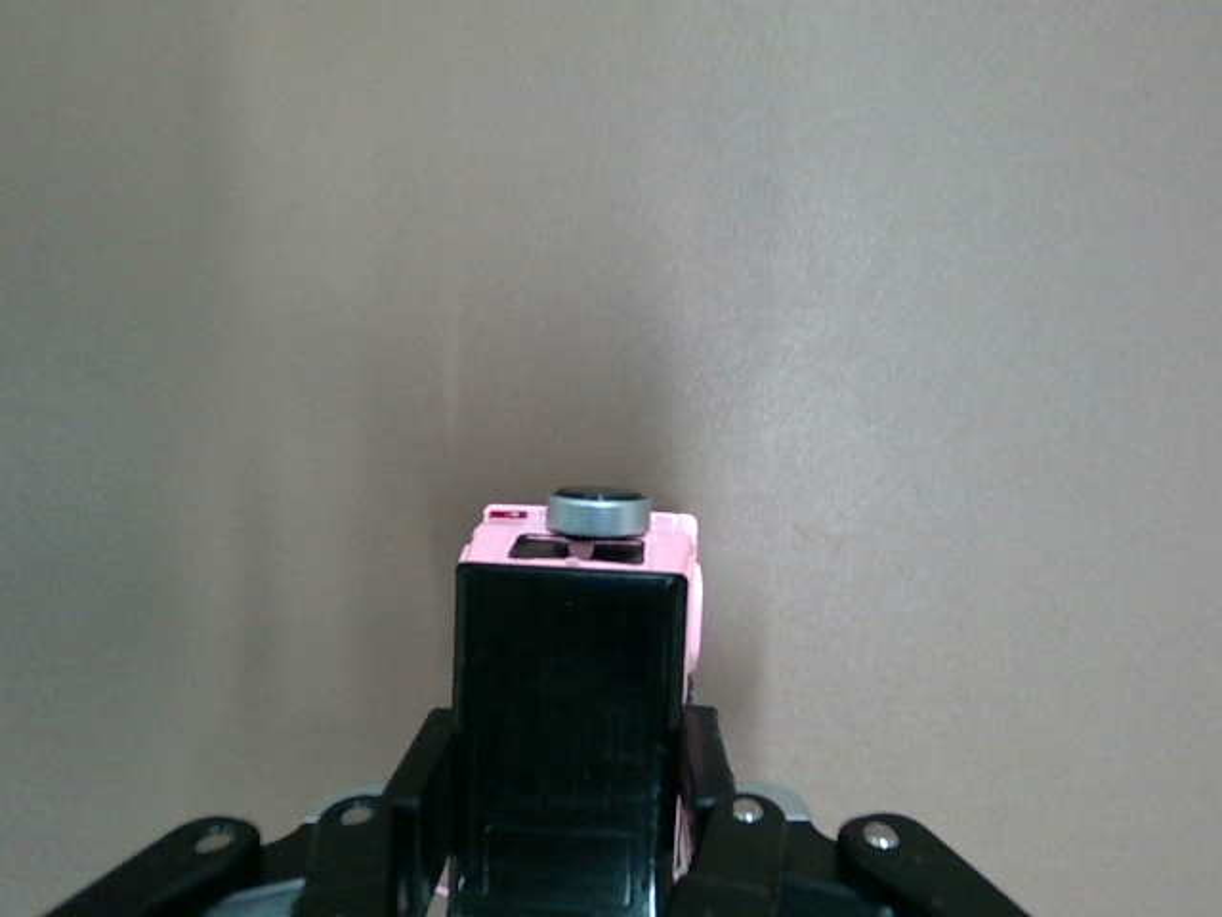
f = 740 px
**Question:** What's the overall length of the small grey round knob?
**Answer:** 1.9cm.

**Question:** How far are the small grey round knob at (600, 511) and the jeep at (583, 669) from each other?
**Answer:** roughly 2.9cm

